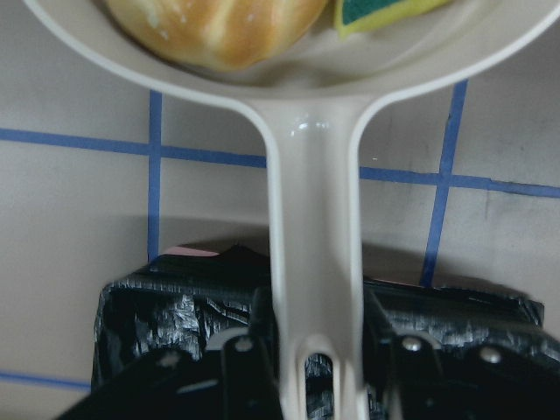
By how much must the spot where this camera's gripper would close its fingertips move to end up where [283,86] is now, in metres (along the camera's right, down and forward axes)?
(-0.013, -0.094, 0.026)

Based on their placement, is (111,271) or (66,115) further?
(111,271)

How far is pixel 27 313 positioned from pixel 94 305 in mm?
66

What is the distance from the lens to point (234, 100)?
0.135m

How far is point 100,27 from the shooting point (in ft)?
0.521

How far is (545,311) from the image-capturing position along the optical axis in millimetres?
359

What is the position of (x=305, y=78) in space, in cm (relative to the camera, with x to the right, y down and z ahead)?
(0.9, -6.0, 18.8)

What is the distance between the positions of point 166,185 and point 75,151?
3.14 inches

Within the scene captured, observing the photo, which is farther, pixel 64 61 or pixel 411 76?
pixel 64 61

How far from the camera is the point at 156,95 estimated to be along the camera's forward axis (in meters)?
0.328

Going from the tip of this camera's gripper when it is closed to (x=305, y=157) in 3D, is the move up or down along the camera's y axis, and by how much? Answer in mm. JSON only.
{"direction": "up", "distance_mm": 57}

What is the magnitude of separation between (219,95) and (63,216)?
280 millimetres

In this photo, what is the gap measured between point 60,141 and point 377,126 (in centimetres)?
26.0

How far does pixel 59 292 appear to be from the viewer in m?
0.371

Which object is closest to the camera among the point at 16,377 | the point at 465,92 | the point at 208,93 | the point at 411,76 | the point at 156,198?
the point at 208,93

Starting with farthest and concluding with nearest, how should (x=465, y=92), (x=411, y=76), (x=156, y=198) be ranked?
(x=156, y=198)
(x=465, y=92)
(x=411, y=76)

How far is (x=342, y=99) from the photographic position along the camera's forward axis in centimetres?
13.8

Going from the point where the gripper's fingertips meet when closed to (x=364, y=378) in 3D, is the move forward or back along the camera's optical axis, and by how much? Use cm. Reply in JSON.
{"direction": "back", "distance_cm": 2.3}

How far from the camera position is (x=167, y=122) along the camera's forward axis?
33.2 cm

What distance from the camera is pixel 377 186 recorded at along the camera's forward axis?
33.9cm

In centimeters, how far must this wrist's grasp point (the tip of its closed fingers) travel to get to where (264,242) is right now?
19.7

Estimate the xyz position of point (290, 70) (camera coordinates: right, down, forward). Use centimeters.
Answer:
(0.1, -6.4, 18.8)

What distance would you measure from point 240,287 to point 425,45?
0.173 meters

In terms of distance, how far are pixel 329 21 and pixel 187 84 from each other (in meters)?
0.078

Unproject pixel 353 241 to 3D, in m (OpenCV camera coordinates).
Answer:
(0.023, 0.011, 0.138)

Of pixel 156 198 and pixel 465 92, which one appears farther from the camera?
pixel 156 198

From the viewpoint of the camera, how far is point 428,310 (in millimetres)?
262
